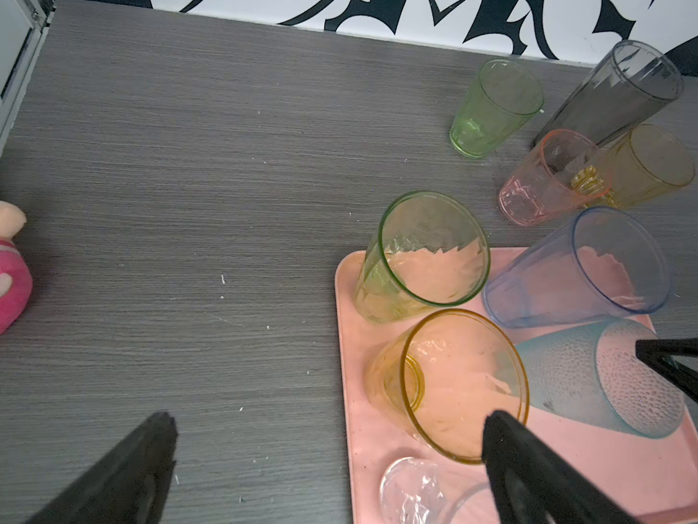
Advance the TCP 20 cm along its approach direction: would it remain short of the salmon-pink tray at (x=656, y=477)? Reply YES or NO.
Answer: NO
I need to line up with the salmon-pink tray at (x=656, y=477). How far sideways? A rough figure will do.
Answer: 34 cm right
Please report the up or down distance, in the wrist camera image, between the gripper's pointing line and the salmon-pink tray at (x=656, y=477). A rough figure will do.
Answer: 26 cm down
